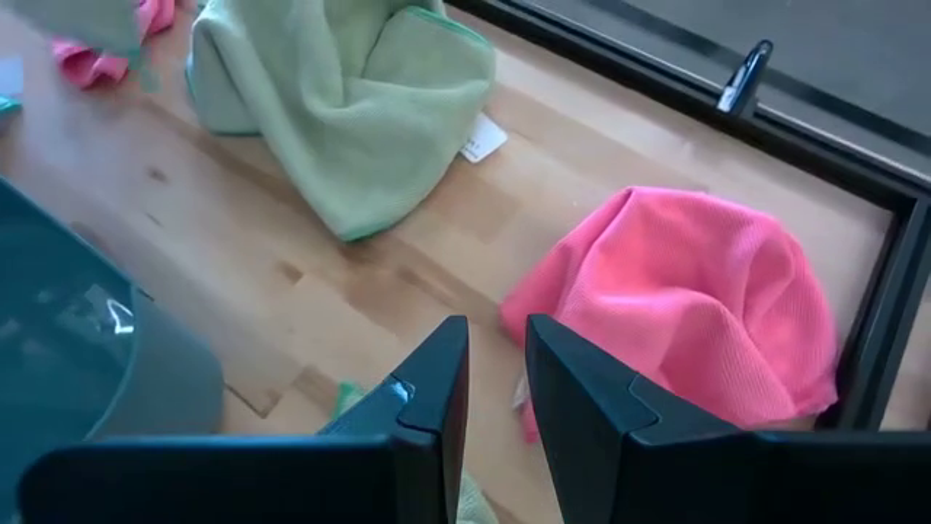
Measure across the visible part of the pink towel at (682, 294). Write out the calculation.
Real span ≈ 18.9 cm
Edge pixels: (553, 247), (837, 351)
Span in the image = √((837 - 553)² + (351 - 247)²) = 302 px
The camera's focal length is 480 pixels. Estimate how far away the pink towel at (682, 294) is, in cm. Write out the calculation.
Distance from the camera = focal length × real span / span in the image = 480 × 18.9 / 302 = 30.0 cm
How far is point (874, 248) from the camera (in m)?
0.328
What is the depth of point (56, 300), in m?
0.322
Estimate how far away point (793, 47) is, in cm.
155.0
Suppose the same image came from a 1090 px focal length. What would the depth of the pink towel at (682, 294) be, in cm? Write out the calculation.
Distance from the camera = focal length × real span / span in the image = 1090 × 18.9 / 302 = 68.2 cm
